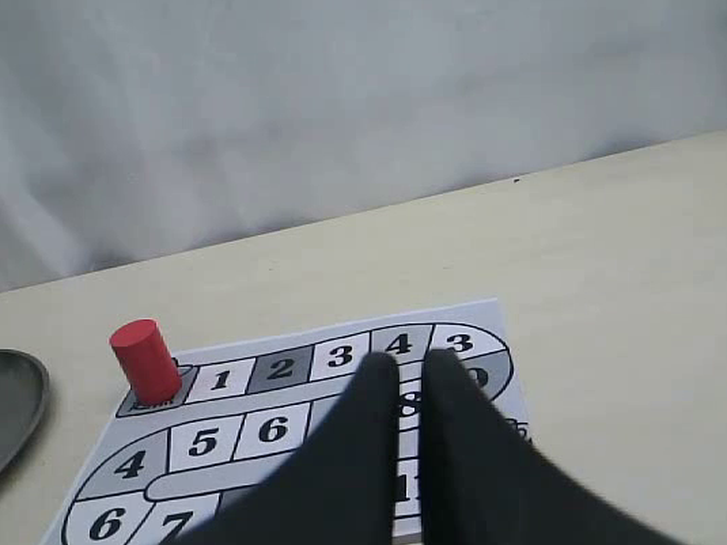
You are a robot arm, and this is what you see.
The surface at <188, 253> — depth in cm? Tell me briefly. Depth: 74.2cm.
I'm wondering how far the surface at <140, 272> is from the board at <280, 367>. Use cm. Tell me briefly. About 28.7cm.
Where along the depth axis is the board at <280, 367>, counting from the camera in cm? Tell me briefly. Around 51.3cm.
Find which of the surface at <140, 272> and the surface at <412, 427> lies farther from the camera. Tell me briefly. I think the surface at <140, 272>.
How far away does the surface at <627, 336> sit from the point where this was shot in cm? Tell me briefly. It's about 45.0cm away.
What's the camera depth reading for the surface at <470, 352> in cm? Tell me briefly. About 47.2cm from the camera.
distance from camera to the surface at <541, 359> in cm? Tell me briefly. The depth is 44.8cm.
